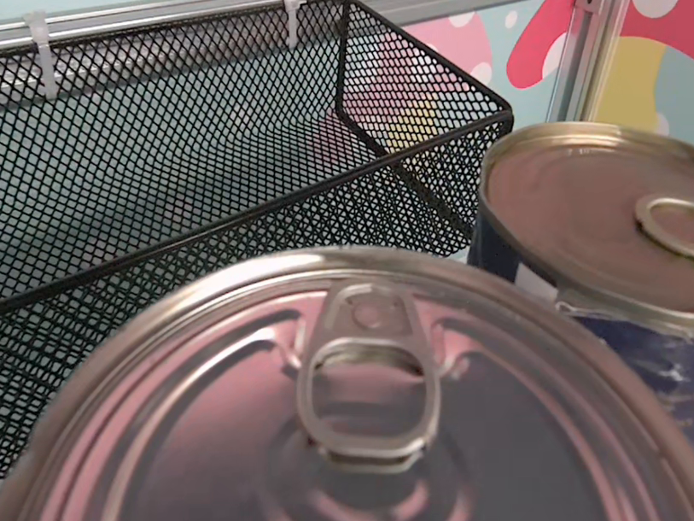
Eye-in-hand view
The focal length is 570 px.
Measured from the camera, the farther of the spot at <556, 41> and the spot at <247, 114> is the spot at <556, 41>.
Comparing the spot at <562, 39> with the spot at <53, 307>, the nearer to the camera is the spot at <53, 307>.
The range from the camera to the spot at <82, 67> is 29.3 cm.
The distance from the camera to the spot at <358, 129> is 39.1 cm.
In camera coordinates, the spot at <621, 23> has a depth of 54.1 cm.
